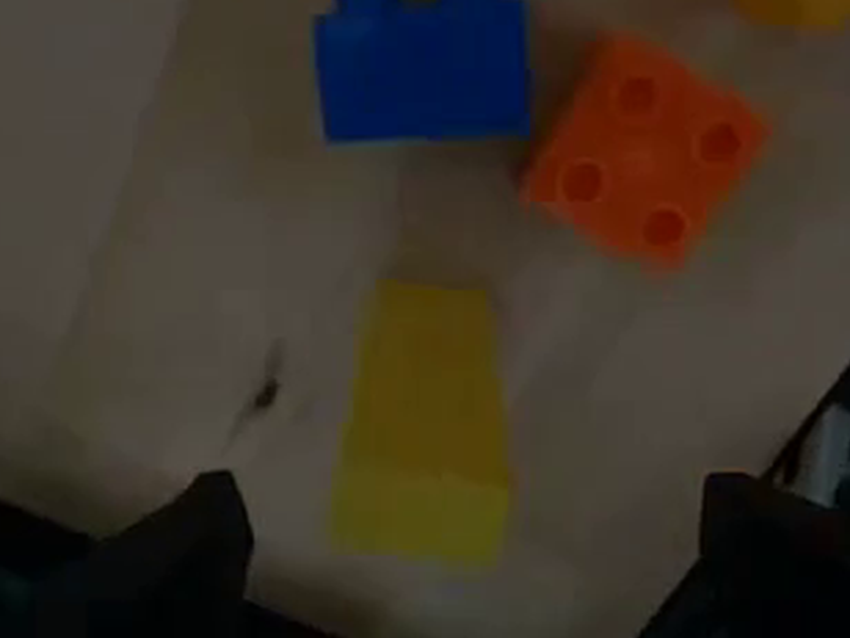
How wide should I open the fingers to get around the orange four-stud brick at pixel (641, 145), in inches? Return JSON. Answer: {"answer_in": 1.2}
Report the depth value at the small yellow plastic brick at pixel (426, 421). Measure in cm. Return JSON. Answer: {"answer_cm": 13.3}
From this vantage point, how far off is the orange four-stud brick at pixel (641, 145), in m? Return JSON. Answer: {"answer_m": 0.146}
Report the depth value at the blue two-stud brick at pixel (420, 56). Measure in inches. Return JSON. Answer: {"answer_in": 5.2}
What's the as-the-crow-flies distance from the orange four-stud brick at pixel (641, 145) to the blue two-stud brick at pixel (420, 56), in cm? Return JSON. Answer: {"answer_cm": 4.0}
